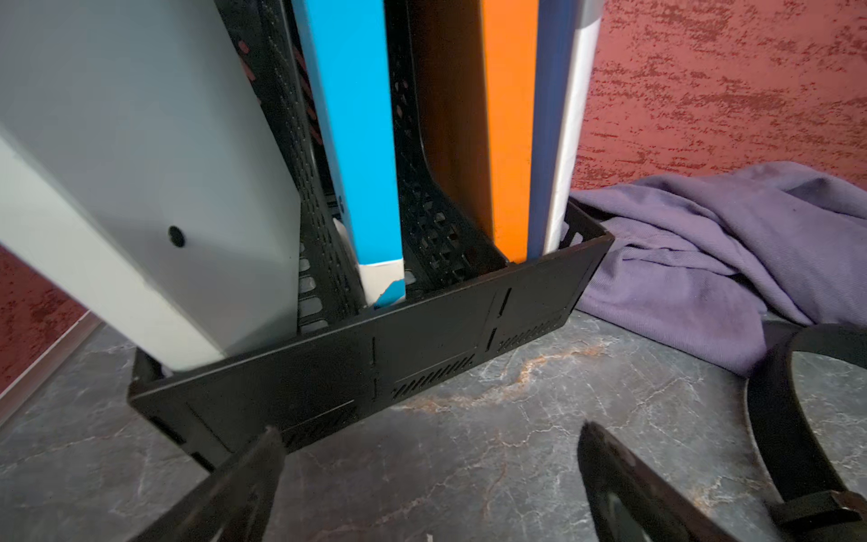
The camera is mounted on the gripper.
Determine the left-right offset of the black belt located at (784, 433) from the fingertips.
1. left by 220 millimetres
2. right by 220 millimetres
2.
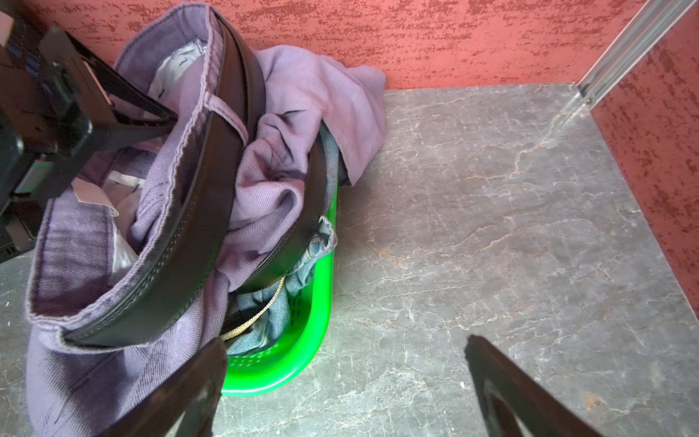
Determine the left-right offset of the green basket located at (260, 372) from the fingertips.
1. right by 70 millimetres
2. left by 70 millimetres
2.
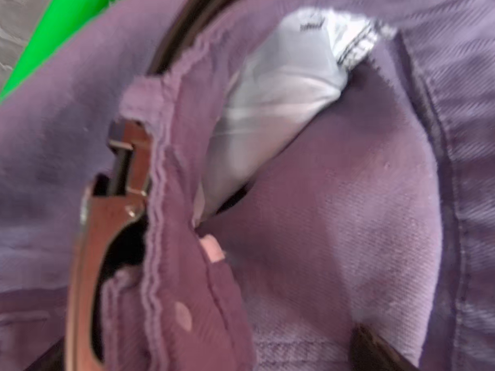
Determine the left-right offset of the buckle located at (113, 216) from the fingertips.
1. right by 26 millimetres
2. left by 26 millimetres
2.
